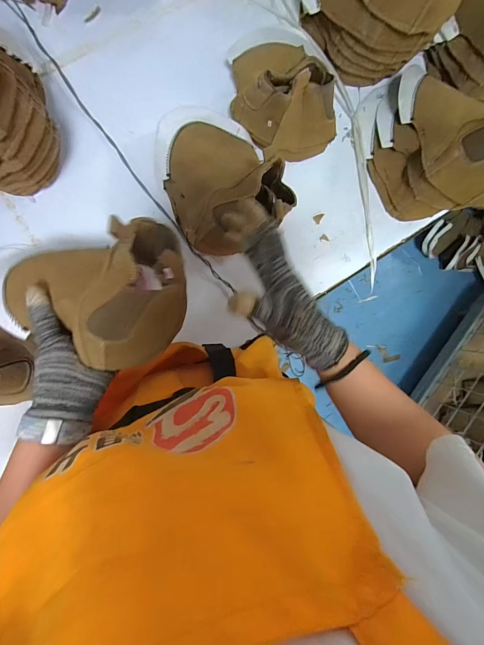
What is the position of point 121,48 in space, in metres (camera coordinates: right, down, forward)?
(-0.219, -0.499, 0.600)

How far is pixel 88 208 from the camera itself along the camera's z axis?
0.577m

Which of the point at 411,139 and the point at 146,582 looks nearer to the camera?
the point at 146,582

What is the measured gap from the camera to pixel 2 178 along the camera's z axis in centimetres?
43.5

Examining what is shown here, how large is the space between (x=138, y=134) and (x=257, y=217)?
1.303 ft

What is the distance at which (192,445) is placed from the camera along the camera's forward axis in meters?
0.259

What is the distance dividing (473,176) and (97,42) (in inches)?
26.46

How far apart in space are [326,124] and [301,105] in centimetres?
6.3

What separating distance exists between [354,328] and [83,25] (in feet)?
4.234

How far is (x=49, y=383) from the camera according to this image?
13.27 inches

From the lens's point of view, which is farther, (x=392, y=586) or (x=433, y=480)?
(x=433, y=480)

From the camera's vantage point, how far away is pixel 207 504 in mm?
196

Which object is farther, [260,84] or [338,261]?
[338,261]

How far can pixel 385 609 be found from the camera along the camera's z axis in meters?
0.146

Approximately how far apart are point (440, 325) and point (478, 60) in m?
1.193

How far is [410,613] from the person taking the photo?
0.464ft

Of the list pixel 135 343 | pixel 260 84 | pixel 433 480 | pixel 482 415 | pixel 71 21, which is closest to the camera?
pixel 433 480

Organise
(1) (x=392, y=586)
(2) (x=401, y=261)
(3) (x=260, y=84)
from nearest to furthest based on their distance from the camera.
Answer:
1. (1) (x=392, y=586)
2. (3) (x=260, y=84)
3. (2) (x=401, y=261)

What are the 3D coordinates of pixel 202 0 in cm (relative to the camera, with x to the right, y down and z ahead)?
(-7.4, -59.6, 61.1)

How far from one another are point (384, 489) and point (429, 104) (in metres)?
0.610

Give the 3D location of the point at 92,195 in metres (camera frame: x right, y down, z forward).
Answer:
(-0.262, -0.223, 0.577)

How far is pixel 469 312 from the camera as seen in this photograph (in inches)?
56.01

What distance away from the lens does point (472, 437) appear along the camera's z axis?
47.53 inches
